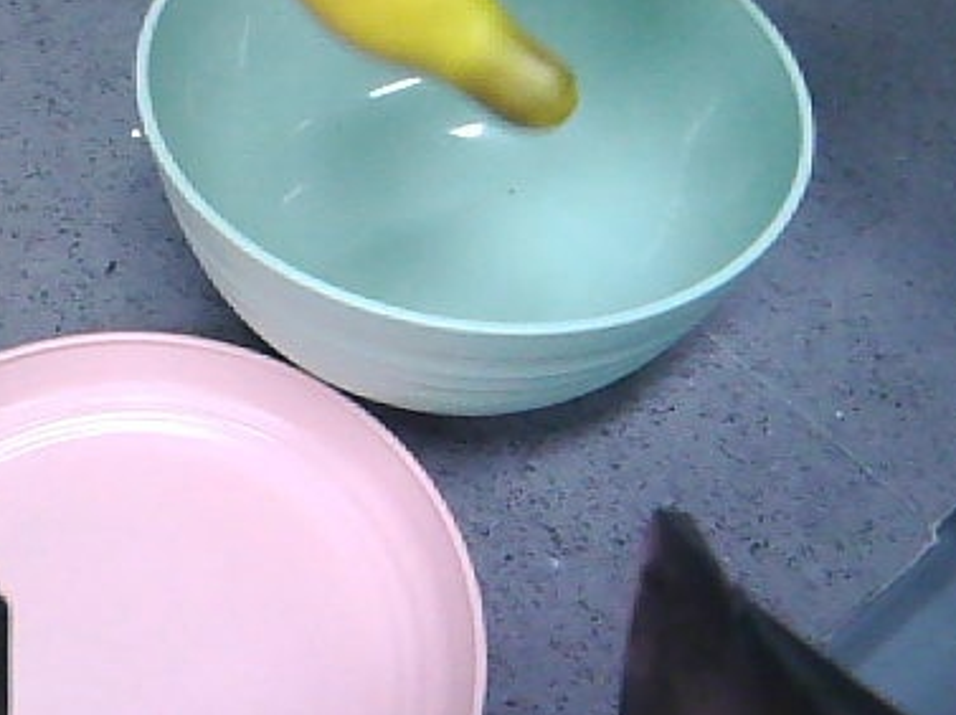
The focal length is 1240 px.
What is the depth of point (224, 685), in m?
0.340
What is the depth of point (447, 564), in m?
0.345
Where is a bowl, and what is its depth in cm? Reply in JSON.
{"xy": [442, 257], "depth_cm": 43.5}
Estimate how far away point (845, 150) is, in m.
0.494
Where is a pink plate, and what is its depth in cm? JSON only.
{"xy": [229, 566], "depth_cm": 36.1}
